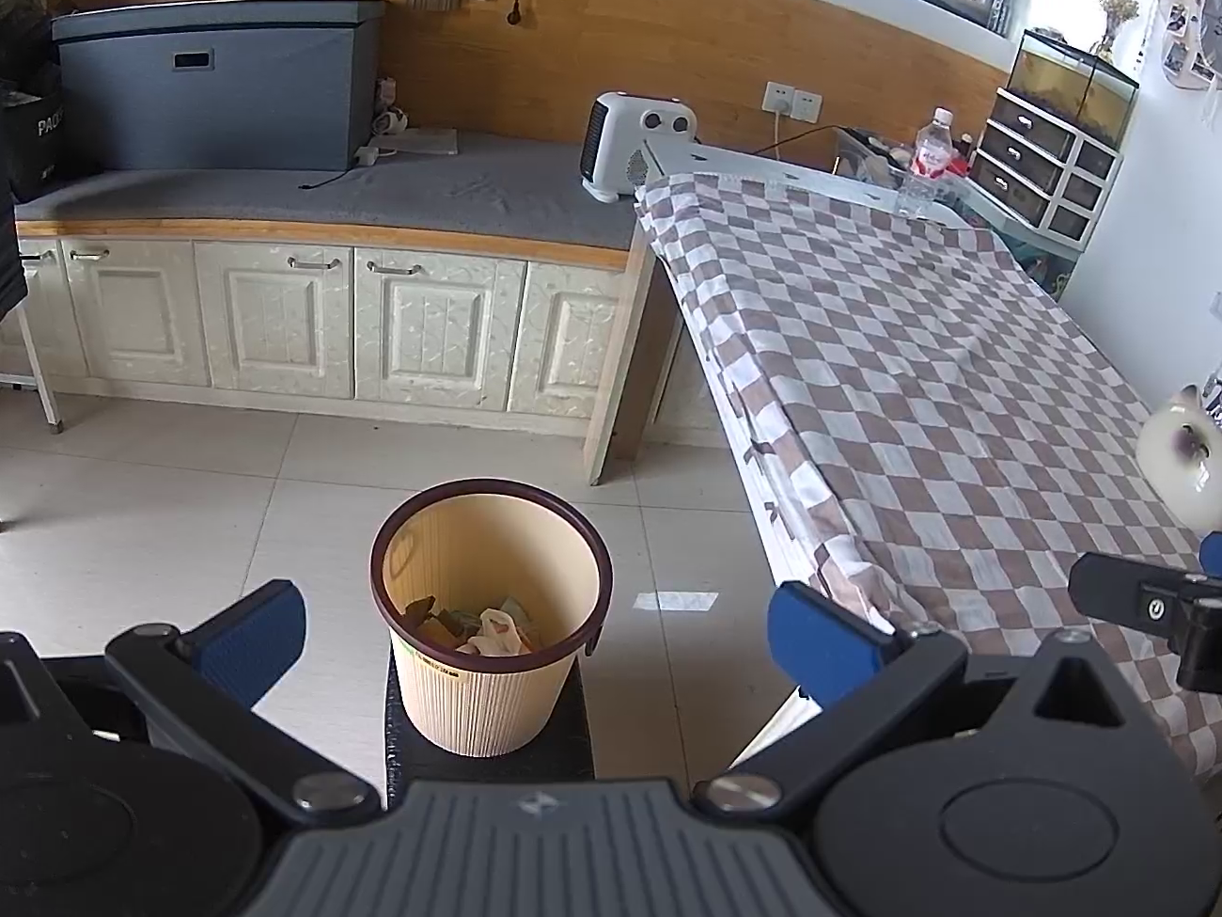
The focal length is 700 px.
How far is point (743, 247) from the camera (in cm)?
81.8
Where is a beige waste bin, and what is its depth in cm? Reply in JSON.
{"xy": [472, 545], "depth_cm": 82.3}
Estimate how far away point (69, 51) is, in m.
1.132
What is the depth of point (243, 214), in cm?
122.1
